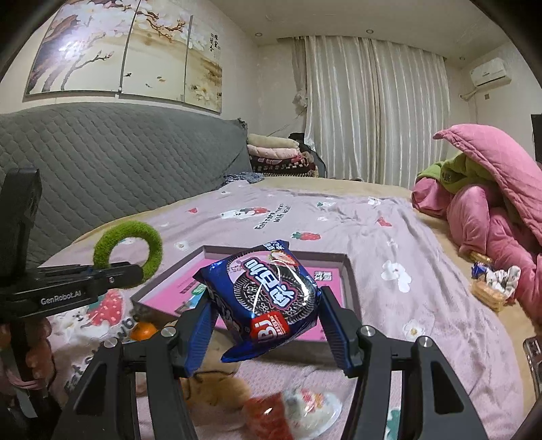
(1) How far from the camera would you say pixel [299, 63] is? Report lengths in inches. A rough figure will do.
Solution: 86
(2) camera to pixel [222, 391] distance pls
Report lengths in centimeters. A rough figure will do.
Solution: 15
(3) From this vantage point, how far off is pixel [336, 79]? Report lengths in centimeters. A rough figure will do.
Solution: 210
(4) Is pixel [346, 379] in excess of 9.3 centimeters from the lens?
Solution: yes
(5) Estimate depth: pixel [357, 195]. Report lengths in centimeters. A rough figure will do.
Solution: 96
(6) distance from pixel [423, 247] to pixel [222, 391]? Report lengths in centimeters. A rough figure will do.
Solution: 52
